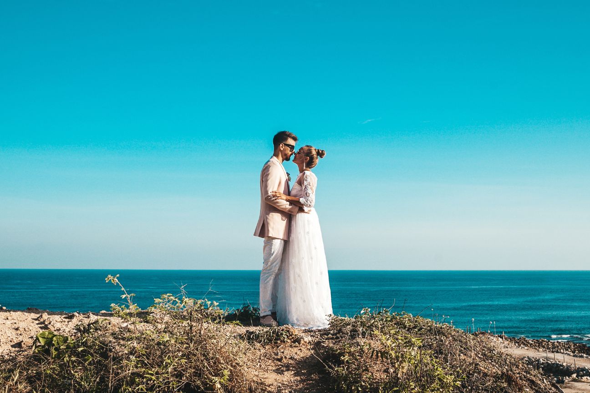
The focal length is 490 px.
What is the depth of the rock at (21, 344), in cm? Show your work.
Opposite edges: (10, 345), (32, 343)
Actual size: about 28.6 cm
Size in pixels = sqrt((32 - 10)^2 + (345 - 343)^2) = 22 px
Depth = focal length * actual size / size in pixels = 490 * 28.6 / 22 = 637.0 cm
